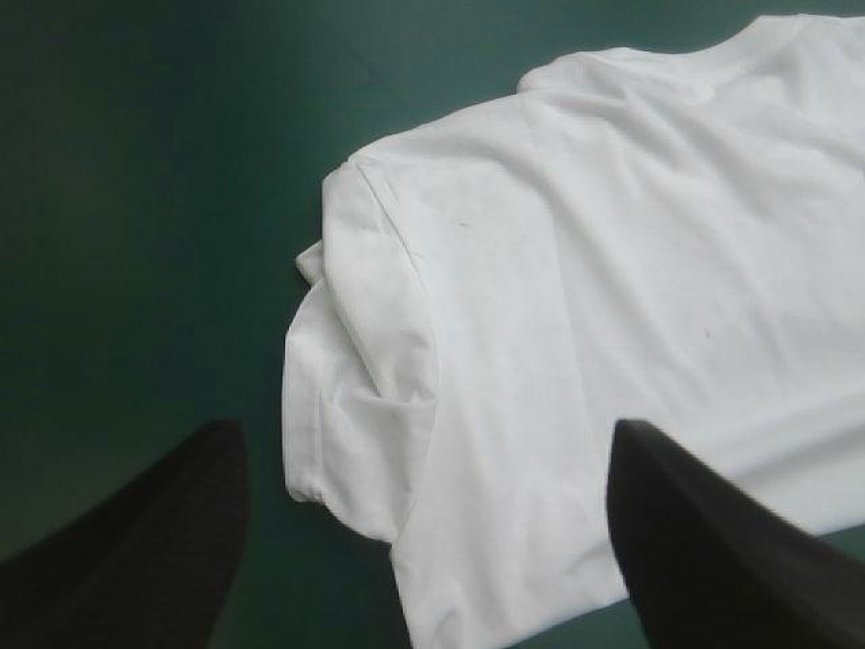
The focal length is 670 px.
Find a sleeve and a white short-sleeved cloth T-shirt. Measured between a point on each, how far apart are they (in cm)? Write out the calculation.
Sleeve: pixel (361, 364), depth: about 37.3 cm
White short-sleeved cloth T-shirt: pixel (626, 237), depth: about 39.9 cm
Difference in the image plane: about 17.2 cm
Depth difference = 39.9 - 37.3 = 2.6 cm
Total distance = sqrt(difference in the image plane^2 + depth difference^2) = sqrt(17.2^2 + 2.6^2) = 17.4 cm
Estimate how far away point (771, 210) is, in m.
0.409
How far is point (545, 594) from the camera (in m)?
0.345
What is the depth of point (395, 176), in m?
0.403
